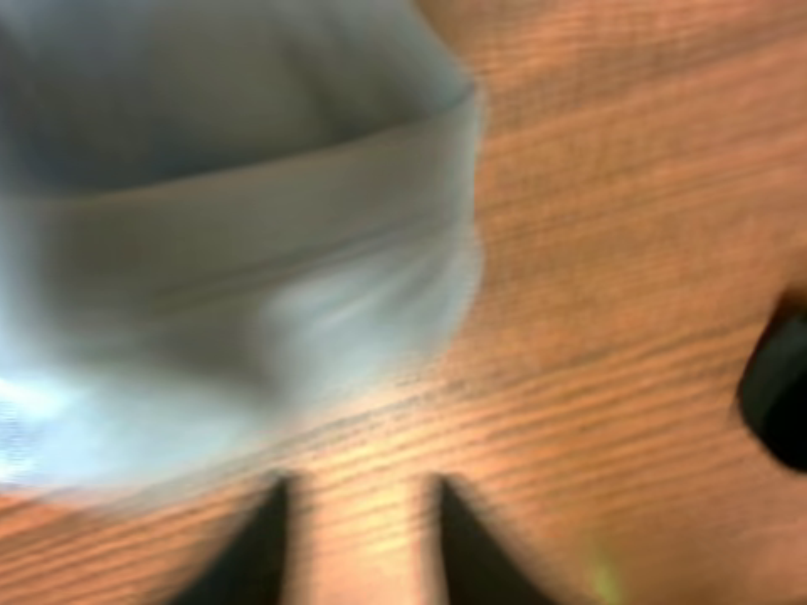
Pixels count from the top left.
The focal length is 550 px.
In the robot's wrist image, does the tool tip move up or down to aim at the beige garment at x=155, y=251?
=> Needs to go up.
What's the z-distance of the beige garment at x=155, y=251 from the camera in centimeters?
=> Estimated at 14.4 cm.
Need the left-right offset of the beige garment at x=155, y=251 wrt the fingertips. (in centimeters)
=> Maybe 5.5 cm left.
